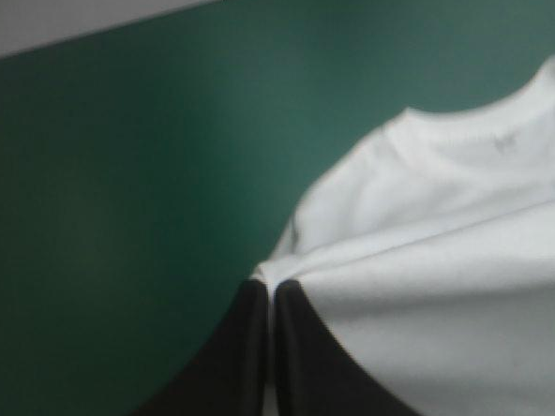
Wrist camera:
The depth offset of pixel [230, 154] relative to pixel [255, 292] is 12.8 inches.
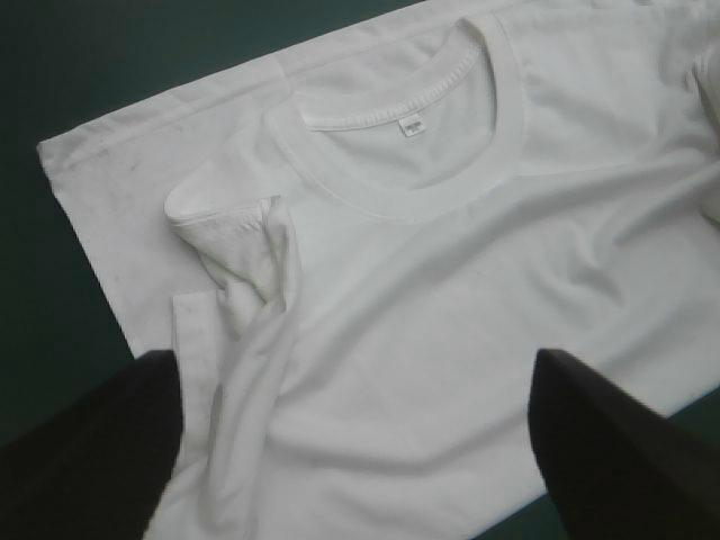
The depth offset of pixel [590, 133] relative to pixel [694, 496] is 13.3 inches.
